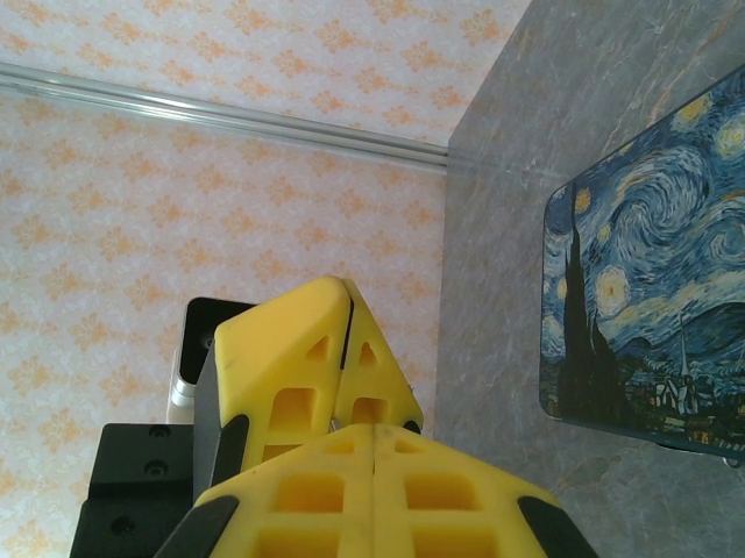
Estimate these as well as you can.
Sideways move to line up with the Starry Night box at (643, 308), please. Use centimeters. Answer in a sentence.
The lateral offset of the Starry Night box at (643, 308) from the gripper fingertips is 11 cm to the right.

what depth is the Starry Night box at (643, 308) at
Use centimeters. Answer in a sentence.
Relative to the camera, the Starry Night box at (643, 308) sits at a depth of 18 cm.

